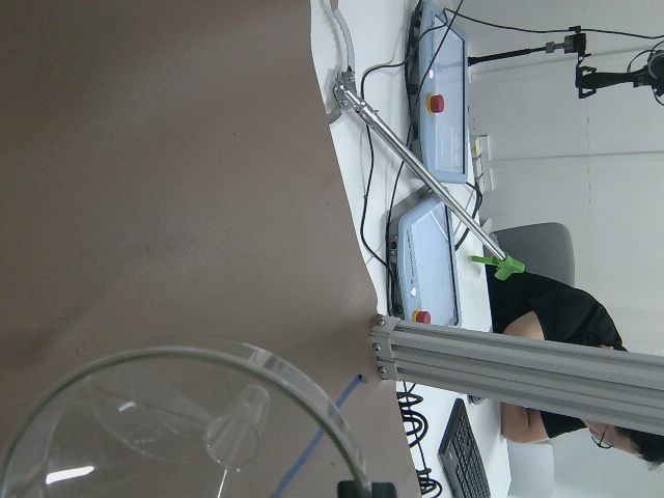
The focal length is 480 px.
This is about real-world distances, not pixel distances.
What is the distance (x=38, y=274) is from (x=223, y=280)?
0.389 feet

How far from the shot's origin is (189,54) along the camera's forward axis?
0.294 meters

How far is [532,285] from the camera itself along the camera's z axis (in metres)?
1.371

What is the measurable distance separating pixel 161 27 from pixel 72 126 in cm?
8.4

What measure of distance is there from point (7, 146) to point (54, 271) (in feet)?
0.200

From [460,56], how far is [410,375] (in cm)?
64.5

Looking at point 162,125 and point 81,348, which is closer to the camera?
point 81,348

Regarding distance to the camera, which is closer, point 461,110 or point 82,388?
point 82,388

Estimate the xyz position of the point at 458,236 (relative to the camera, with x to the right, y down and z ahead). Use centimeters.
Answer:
(25.2, -3.0, 96.2)

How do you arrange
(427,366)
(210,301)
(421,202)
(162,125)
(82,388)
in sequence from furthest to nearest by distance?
1. (421,202)
2. (427,366)
3. (210,301)
4. (162,125)
5. (82,388)

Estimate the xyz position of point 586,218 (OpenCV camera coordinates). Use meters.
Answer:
(1.105, -0.142, 2.087)

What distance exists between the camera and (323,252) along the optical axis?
16.58 inches

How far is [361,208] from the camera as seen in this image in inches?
26.21

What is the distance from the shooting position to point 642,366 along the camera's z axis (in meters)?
0.381

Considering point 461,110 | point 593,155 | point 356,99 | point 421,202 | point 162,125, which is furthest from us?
point 593,155

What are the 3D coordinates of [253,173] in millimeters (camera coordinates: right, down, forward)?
(-56, -56, 346)

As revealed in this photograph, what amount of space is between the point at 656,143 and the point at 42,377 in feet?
7.241

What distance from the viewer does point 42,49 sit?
0.225m

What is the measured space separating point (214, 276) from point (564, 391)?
1.008ft

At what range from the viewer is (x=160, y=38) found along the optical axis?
27.8cm

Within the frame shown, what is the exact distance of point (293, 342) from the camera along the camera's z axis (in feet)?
1.293

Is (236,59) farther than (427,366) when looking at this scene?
No

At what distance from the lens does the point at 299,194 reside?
38.9cm
